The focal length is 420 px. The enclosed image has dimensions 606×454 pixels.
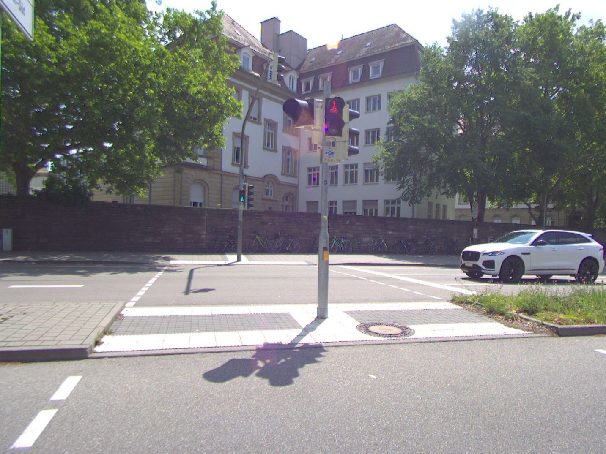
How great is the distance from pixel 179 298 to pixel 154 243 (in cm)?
1449

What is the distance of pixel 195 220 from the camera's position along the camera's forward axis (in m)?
21.8

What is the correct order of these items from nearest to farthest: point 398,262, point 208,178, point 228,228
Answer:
1. point 398,262
2. point 228,228
3. point 208,178

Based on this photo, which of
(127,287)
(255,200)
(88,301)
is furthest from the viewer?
(255,200)

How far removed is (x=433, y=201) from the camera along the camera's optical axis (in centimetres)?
4177

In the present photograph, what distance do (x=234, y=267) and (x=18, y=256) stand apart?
29.0ft

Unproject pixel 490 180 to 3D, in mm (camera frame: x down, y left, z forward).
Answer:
(-2803, -11908, 26486)

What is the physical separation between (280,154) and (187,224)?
935 inches

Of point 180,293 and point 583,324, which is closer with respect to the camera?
point 583,324

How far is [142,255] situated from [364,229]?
13177 millimetres

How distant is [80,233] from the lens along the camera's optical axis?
19.7m

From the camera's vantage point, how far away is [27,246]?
62.2 feet

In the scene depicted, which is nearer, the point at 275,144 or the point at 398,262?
the point at 398,262

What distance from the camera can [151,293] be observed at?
8.11m

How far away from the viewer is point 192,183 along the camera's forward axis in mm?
35254

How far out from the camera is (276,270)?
1374 centimetres

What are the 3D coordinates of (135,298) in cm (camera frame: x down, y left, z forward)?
(121, 296, 734)

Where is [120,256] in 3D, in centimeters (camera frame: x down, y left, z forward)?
(121, 778, 1776)

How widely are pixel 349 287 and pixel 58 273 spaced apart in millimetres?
7910

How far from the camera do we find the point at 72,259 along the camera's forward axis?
16285 millimetres

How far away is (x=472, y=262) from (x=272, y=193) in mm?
31003

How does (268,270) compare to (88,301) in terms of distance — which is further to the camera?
(268,270)

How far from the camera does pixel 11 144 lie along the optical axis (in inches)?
729
